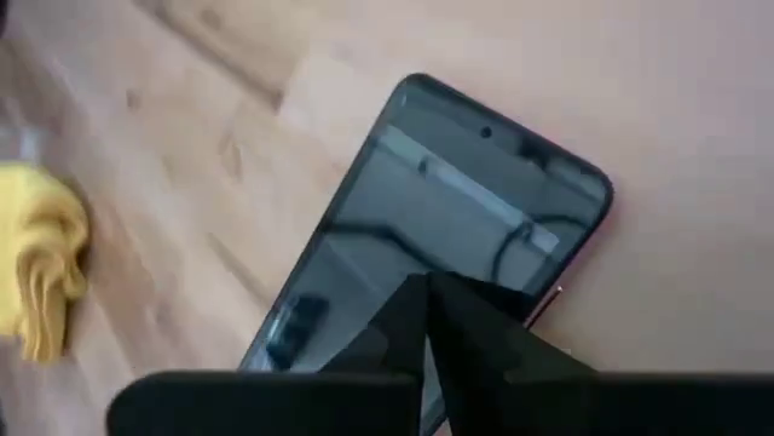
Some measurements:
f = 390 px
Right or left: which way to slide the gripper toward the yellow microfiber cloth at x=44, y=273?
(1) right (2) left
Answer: 2
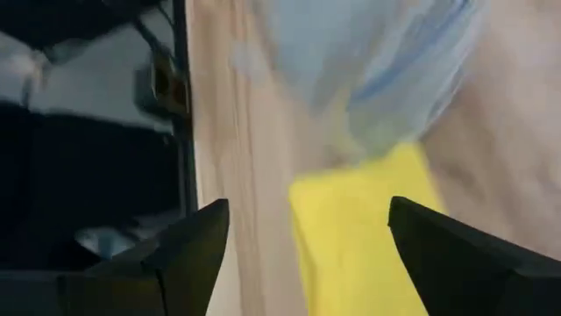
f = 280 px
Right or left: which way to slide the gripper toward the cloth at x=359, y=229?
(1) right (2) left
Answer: 1
